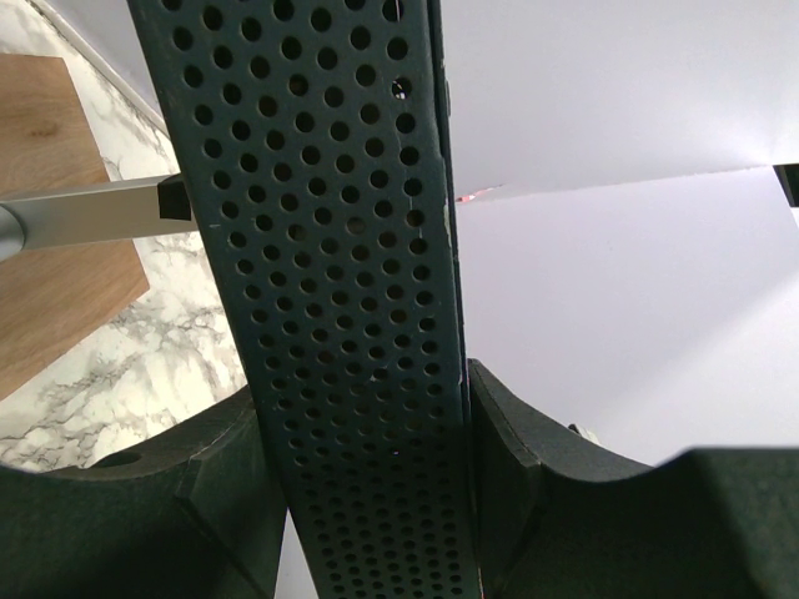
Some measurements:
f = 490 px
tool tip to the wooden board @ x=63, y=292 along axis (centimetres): 18.0
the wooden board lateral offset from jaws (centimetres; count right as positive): -27.0
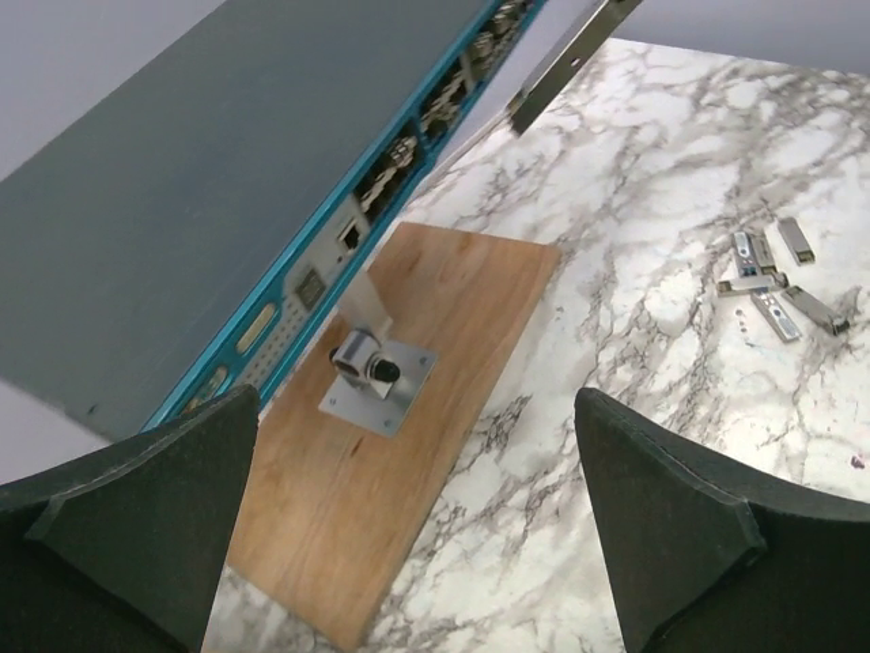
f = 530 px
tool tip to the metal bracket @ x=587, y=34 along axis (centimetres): 10.0
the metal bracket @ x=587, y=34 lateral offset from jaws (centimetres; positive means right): 5.4
